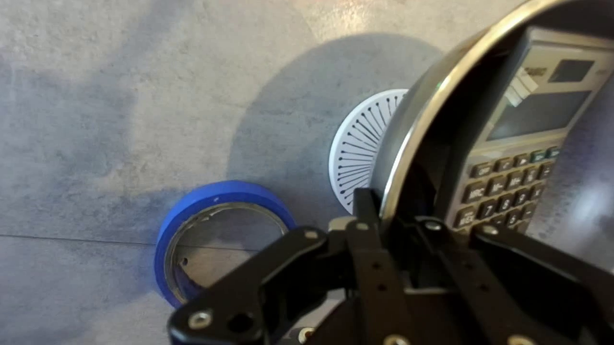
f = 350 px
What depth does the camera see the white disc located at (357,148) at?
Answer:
257 millimetres
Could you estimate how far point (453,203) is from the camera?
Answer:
177 millimetres
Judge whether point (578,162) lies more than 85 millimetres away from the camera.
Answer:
yes
